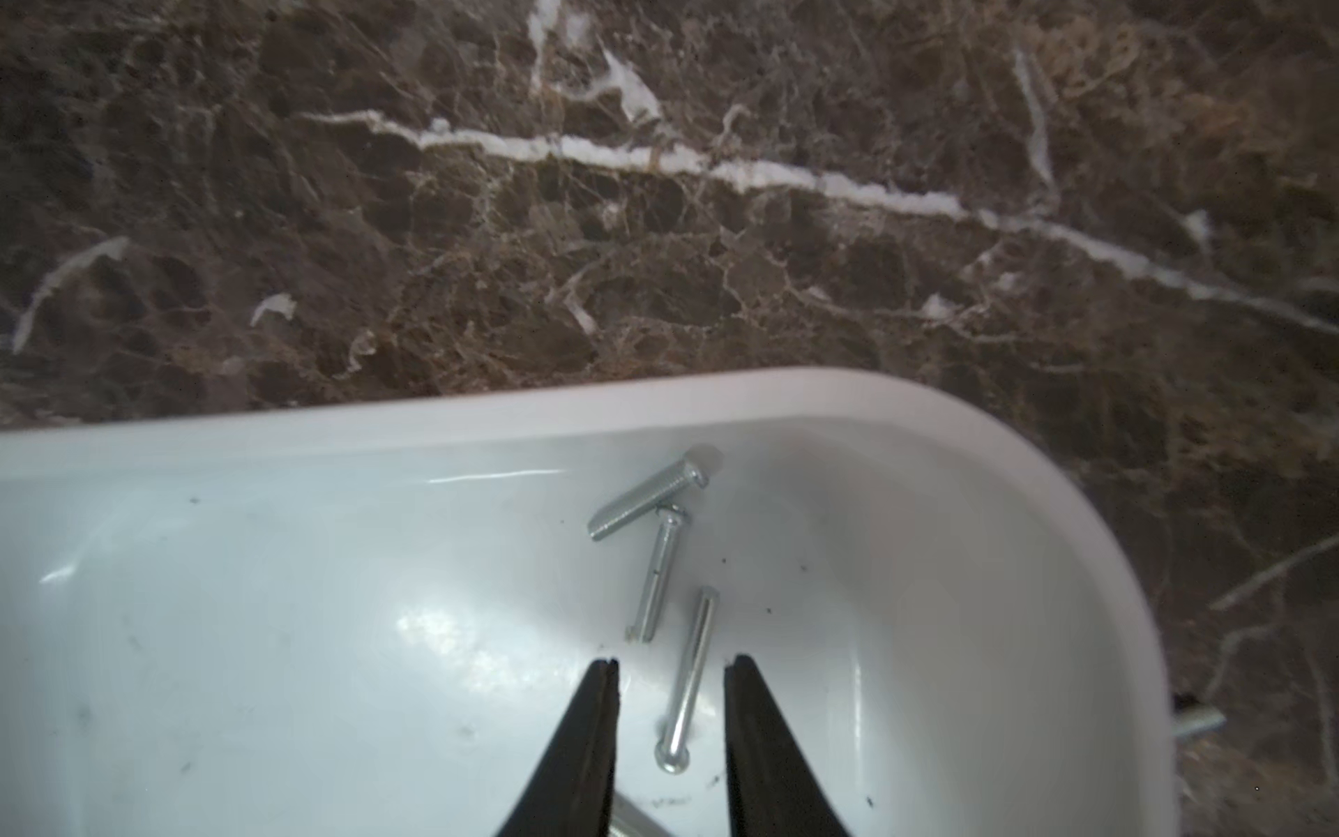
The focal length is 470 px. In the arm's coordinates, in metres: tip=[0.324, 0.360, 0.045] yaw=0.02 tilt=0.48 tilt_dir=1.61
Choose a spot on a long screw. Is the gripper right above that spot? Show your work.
Long screw: at (688, 674)
Where the gripper would land: (668, 627)
Offset right in the picture: about 0.005 m
Offset up in the picture: about -0.011 m
Picture right, in the arm's axes = (cos(yaw), sin(yaw)) = (cos(0.02), sin(0.02)) = (1.000, 0.020)
Picture up, in the arm's axes = (-sin(yaw), cos(yaw)) = (-0.020, 1.000)
Move = offset right * picture right + offset up * picture up = 0.005 * (1.000, 0.020) + (-0.011) * (-0.020, 1.000) = (0.005, -0.011) m
Goal = tip + move = (0.324, 0.360) + (0.005, -0.011) = (0.329, 0.349) m
Length of the move = sqrt(0.005^2 + (-0.011)^2) = 0.012 m
Lined up (within 0.02 m)? 0.012 < 0.02, so yes
